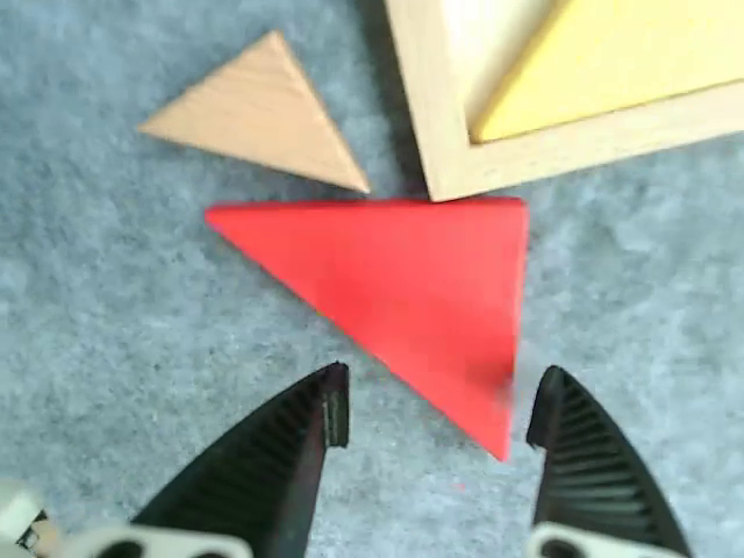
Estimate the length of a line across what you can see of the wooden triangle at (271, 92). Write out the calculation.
Physical size ≈ 2.3 cm
Opposite edges: (253, 162), (285, 42)
Size in pixels = sqrt((285 - 253)^2 + (162 - 42)^2) = 124 px
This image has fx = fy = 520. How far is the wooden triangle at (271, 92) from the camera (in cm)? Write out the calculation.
Depth = focal length * physical size / size in pixels = 520 * 2.3 / 124 = 9.6 cm
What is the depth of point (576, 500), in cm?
8.4
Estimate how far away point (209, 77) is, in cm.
10.0
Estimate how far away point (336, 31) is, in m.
0.103
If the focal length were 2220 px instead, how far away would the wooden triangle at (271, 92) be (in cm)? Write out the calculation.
Depth = focal length * physical size / size in pixels = 2220 * 2.3 / 124 = 41.2 cm
